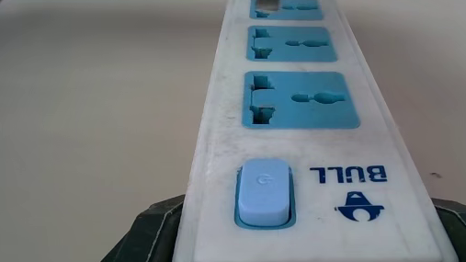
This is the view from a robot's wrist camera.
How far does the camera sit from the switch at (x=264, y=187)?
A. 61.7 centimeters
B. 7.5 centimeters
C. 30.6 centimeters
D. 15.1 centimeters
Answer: B
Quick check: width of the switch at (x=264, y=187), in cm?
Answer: 1.0 centimeters
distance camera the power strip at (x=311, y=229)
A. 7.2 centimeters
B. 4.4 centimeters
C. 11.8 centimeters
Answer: A
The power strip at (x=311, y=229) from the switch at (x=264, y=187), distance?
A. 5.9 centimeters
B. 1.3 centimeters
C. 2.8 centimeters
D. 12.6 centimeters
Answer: B
